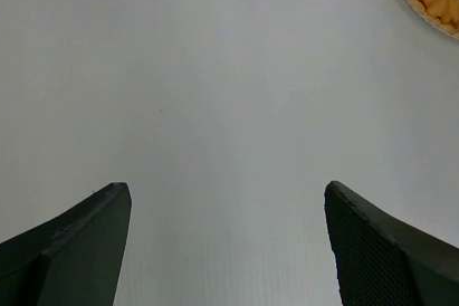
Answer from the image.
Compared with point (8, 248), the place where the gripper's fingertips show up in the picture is higher.
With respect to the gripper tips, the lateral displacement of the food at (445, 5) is 20.0 centimeters to the right.
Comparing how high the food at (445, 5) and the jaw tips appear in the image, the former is higher.
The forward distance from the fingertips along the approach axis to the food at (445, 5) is 26.6 centimeters.
